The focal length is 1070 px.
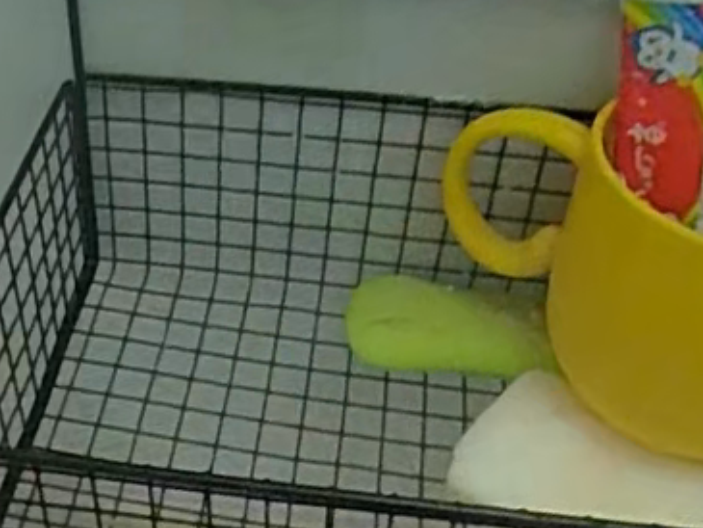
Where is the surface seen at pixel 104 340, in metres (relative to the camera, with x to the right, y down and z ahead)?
(-0.086, 0.027, 0.368)

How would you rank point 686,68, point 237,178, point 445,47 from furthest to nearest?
point 237,178 > point 445,47 > point 686,68

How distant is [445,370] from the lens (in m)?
0.372

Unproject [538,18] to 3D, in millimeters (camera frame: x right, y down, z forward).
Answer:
(54, -73, 329)

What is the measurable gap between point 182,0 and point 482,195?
120 millimetres

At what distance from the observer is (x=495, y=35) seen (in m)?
0.334

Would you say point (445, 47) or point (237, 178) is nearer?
point (445, 47)

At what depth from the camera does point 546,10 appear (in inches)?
12.87

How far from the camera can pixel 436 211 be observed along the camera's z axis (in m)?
0.376

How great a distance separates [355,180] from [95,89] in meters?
0.094

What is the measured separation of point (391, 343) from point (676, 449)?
0.310ft

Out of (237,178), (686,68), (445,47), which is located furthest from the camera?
(237,178)

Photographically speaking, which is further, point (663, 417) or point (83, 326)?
point (83, 326)

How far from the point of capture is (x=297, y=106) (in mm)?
353

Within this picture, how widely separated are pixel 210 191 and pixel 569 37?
129 mm

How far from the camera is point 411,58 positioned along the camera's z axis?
0.340 meters

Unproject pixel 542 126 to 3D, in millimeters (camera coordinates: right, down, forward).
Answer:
(54, -40, 321)

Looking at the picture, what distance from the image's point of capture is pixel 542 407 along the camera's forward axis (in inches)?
13.44

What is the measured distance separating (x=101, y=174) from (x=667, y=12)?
0.617 feet

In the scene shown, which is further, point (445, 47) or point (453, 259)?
point (453, 259)

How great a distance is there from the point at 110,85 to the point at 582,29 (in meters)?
0.148

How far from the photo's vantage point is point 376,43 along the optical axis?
33.7cm

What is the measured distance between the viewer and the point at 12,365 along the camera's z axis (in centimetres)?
30.2
